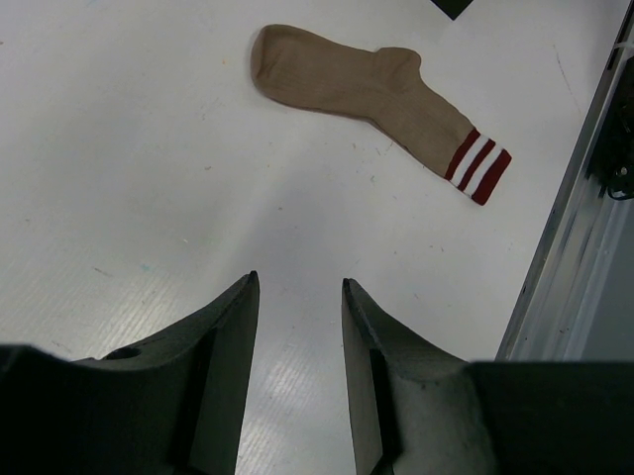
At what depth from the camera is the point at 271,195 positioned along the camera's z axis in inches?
14.50

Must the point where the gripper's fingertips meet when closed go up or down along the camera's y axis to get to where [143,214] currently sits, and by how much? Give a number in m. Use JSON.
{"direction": "up", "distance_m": 0.040}

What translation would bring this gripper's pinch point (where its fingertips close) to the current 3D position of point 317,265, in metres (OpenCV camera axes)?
(0.008, 0.007, 0.223)

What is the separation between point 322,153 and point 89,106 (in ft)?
0.696

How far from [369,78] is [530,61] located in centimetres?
23.7

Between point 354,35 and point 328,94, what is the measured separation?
8.3 centimetres

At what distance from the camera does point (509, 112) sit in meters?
0.466

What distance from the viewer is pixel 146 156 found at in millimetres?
340

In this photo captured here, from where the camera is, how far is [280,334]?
35.4 cm

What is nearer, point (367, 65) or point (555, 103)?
point (367, 65)

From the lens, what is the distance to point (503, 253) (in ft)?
1.432

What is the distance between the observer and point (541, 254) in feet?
1.482

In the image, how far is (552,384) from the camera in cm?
3.3

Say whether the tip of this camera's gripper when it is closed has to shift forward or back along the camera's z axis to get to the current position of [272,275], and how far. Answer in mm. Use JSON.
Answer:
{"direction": "forward", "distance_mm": 210}

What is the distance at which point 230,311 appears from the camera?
104 millimetres

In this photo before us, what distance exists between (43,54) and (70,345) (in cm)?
24.6

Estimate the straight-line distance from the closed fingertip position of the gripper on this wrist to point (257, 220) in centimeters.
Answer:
22.1

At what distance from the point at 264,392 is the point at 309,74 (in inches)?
12.10

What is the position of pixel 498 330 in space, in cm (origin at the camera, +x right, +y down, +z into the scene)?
(20.1, 9.9, 42.2)

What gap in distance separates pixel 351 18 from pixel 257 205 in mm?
236

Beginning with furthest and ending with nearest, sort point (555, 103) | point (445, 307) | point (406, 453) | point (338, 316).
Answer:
1. point (555, 103)
2. point (445, 307)
3. point (338, 316)
4. point (406, 453)

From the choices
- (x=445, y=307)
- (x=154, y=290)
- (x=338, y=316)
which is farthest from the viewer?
(x=445, y=307)

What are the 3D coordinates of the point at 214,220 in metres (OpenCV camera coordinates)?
(-0.091, -0.018, 0.350)

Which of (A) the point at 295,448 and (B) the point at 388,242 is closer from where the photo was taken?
(A) the point at 295,448

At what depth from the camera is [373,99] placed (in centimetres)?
40.5

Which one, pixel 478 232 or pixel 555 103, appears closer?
pixel 478 232

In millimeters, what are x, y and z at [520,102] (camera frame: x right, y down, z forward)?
(252, -170, 473)
